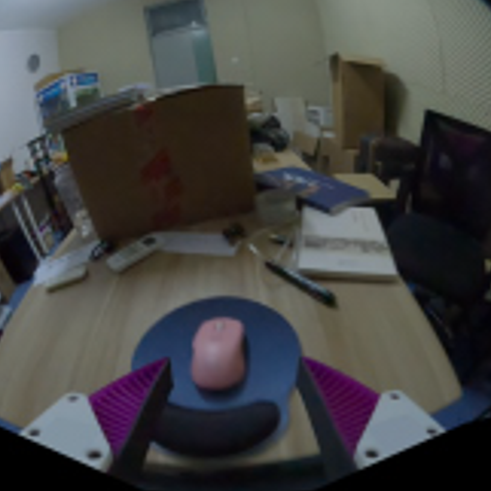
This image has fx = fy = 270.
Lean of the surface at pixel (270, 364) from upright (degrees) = 90
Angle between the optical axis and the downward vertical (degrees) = 56
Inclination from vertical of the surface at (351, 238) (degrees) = 89
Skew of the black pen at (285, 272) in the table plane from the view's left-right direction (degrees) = 48
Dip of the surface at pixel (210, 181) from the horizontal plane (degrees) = 89
